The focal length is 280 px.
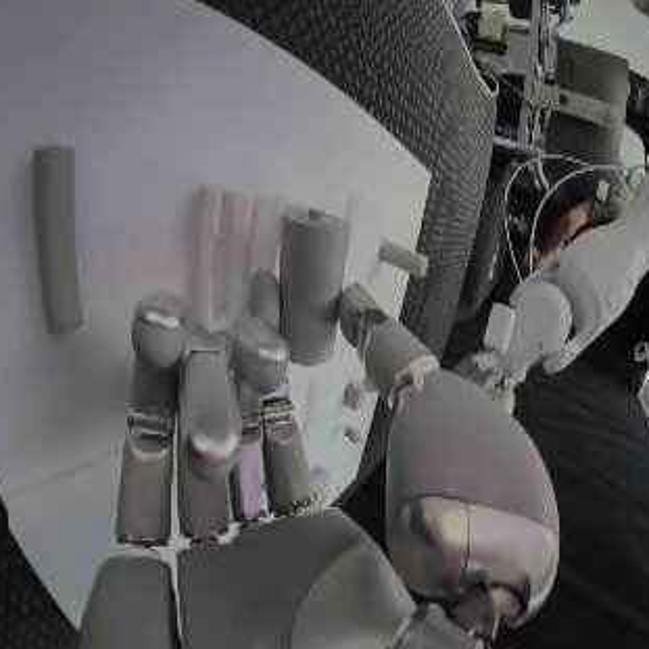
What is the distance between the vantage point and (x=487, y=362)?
15.06 inches

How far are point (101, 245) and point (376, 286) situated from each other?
0.747 ft

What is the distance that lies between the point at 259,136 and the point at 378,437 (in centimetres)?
43.0

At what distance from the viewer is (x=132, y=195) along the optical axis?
3.67 inches

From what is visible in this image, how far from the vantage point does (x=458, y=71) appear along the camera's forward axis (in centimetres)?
30.2

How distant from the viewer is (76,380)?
0.299ft

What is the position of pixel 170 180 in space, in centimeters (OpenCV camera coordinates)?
(-6.4, -4.9, 10.4)

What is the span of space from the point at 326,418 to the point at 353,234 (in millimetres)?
143

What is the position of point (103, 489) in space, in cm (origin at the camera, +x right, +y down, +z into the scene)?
(-11.2, 6.5, 10.6)

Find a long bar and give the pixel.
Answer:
(57, 236)

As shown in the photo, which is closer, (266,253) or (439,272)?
(266,253)

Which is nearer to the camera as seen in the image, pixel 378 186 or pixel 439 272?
pixel 378 186

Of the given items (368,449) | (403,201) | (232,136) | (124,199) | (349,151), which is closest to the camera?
(124,199)

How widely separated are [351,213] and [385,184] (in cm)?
5.2

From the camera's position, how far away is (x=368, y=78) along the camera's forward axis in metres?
0.182

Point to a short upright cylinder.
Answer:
(316,278)

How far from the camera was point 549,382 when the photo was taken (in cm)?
175.5

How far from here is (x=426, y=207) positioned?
12.97 inches

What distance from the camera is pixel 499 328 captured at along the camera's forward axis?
0.337 metres
